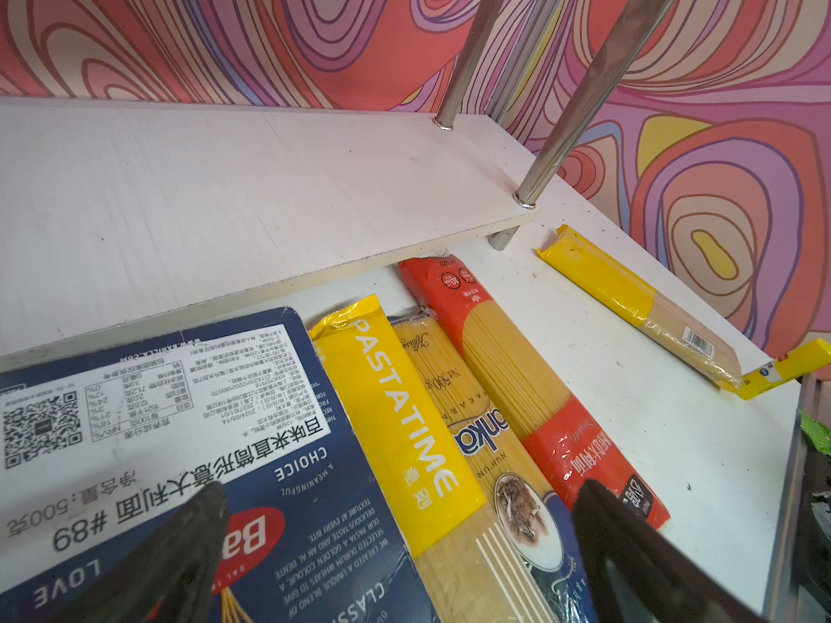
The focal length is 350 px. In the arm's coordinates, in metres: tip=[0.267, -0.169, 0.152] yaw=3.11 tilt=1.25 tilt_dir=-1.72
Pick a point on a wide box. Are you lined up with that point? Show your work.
Wide box: pixel (139, 458)
Where the gripper would land if lowered straight down: (340, 557)
Error right in the picture ~ -0.086 m
Error up in the picture ~ 0.025 m
Picture right, in the arm's axes = (cos(yaw), sin(yaw)) = (cos(3.11), sin(3.11)) = (-1.000, 0.032)
Picture up, in the arm's axes = (-sin(yaw), cos(yaw)) = (-0.032, -1.000)
Move = error right * picture right + error up * picture up = -0.086 * (-1.000, 0.032) + 0.025 * (-0.032, -1.000) = (0.085, -0.028) m
Target = tip + move = (0.267, -0.169) + (0.085, -0.028) = (0.352, -0.197) m
Length of the move = sqrt(0.085**2 + (-0.028)**2) = 0.089 m
Lined up (within 0.02 m)? 0.089 >= 0.02, so no
